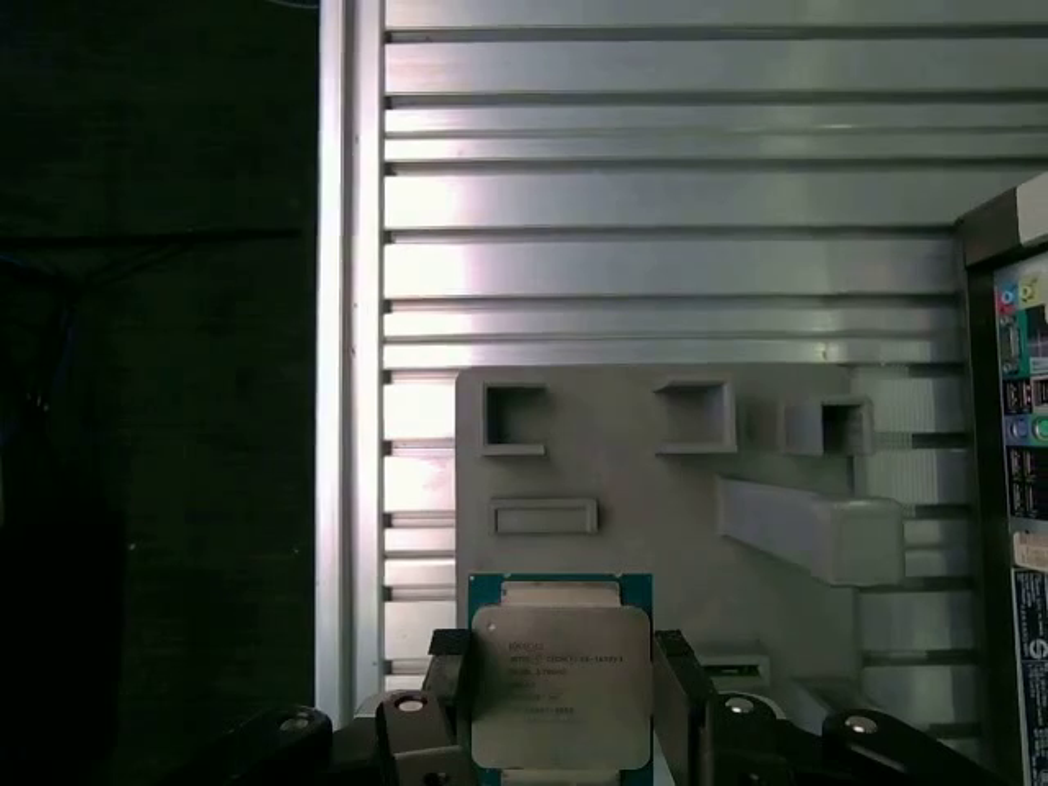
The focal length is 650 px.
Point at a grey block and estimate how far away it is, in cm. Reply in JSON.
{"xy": [845, 541], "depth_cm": 21.3}
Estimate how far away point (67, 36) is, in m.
1.259
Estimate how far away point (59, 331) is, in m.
1.134
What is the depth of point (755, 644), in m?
0.347
